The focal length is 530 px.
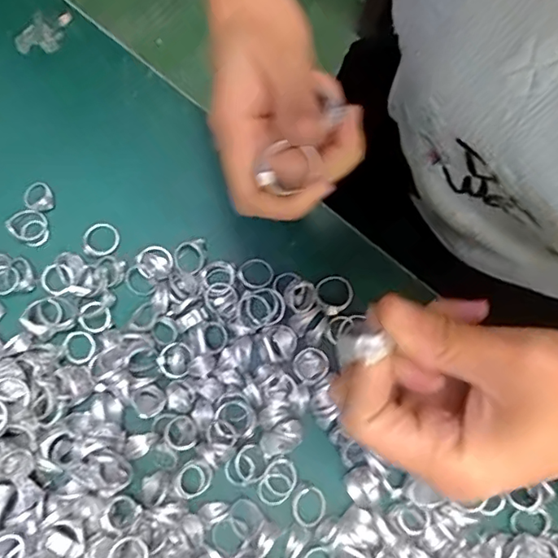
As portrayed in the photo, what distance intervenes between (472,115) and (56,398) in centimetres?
29.6

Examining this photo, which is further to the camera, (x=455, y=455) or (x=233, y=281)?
(x=233, y=281)

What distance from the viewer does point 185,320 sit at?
0.35 metres

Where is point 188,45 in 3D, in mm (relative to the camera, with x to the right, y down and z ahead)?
(-204, -523, 1179)

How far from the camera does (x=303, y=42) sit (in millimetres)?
239

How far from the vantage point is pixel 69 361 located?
0.36 meters

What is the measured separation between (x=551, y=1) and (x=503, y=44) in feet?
0.07

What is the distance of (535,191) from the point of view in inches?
9.28

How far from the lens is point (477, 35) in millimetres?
216

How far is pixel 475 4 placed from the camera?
0.690 feet

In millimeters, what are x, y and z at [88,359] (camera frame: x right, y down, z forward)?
(-131, 55, 360)

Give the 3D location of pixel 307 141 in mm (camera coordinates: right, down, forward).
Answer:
(13, -62, 240)

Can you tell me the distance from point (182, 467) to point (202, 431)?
2.6cm

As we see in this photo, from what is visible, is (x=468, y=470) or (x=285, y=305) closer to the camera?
(x=468, y=470)

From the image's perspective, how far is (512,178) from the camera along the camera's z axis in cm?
24.5

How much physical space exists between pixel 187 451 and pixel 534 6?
1.011 feet

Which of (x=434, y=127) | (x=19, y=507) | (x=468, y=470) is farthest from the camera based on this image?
(x=19, y=507)

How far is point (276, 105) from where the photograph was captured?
0.23 m

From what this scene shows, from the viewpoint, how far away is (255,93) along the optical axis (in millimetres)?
226

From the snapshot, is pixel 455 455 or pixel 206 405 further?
pixel 206 405

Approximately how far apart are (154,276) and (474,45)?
240 millimetres

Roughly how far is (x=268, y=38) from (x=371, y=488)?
268 millimetres

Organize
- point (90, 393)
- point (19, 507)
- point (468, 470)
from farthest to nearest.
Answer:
1. point (90, 393)
2. point (19, 507)
3. point (468, 470)
